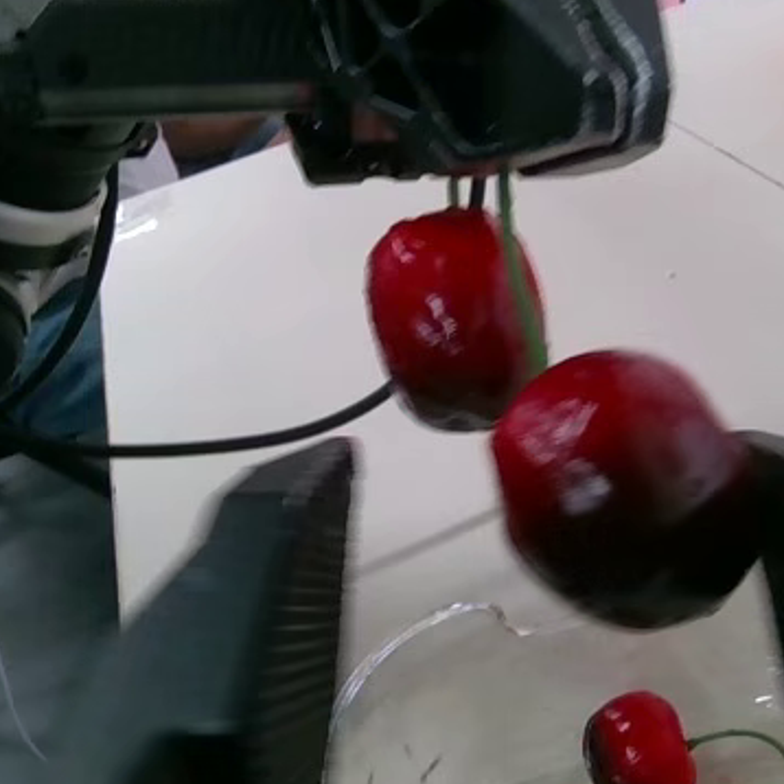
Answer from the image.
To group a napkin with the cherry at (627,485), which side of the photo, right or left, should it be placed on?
Right.
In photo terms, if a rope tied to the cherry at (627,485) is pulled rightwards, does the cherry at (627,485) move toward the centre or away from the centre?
Away from the centre.
